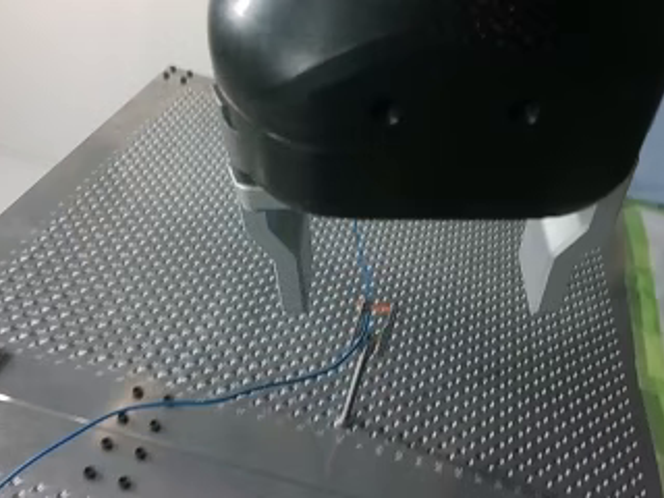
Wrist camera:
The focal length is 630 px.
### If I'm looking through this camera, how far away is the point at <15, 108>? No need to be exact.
74 in

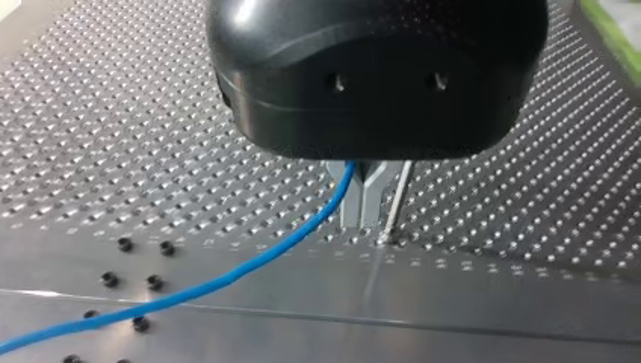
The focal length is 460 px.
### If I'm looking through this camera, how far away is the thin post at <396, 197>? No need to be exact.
13 in

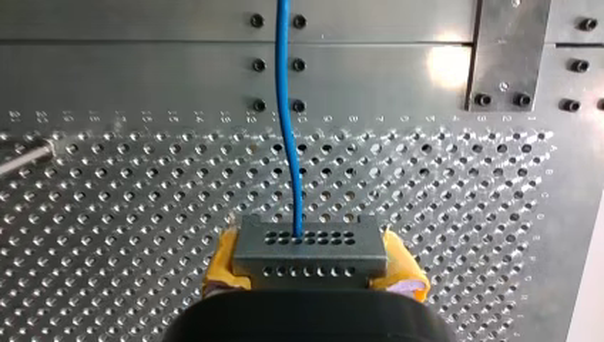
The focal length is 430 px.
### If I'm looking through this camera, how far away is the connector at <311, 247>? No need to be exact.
5 in

